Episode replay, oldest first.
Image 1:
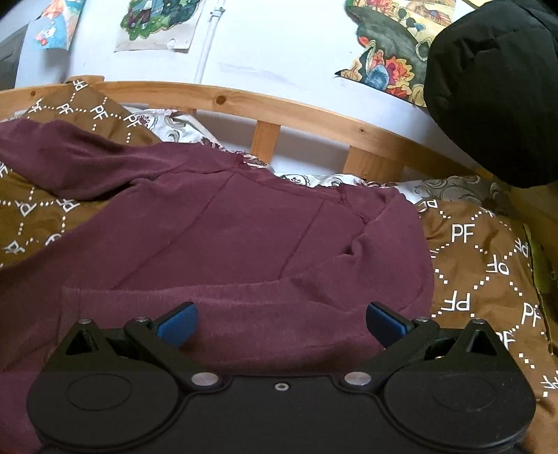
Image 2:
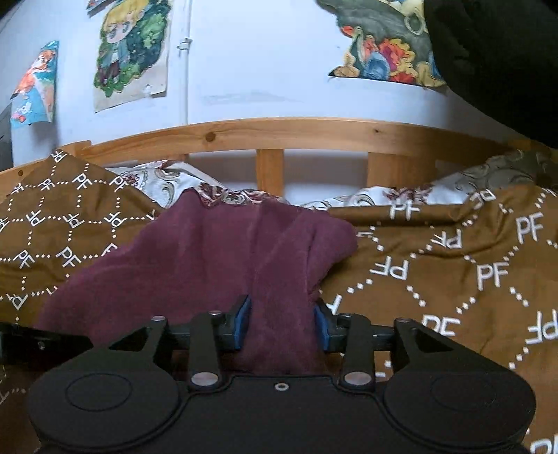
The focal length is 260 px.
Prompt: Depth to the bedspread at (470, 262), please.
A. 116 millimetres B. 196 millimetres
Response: B

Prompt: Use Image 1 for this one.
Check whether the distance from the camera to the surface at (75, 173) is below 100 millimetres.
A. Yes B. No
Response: B

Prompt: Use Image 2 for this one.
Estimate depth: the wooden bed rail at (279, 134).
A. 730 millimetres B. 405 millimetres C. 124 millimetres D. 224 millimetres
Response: B

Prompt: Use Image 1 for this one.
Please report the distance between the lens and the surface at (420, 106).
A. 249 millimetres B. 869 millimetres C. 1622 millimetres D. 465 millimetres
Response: D

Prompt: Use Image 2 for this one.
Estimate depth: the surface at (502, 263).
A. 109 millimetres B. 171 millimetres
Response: B

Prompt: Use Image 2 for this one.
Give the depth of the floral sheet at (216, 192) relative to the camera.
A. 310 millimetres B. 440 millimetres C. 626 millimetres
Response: B

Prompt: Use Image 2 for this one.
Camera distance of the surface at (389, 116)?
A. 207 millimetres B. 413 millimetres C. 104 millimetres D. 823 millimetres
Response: B

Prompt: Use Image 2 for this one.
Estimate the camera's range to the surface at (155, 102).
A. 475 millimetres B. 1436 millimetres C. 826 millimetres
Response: A

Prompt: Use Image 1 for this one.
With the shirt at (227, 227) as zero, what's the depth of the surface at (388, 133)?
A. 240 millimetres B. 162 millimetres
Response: B

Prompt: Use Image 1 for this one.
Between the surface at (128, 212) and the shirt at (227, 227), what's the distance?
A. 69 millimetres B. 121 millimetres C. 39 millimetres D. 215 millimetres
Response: B

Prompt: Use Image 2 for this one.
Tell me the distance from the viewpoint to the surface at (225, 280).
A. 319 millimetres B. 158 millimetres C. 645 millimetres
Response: B

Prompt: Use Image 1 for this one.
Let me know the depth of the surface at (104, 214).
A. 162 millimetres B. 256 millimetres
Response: B

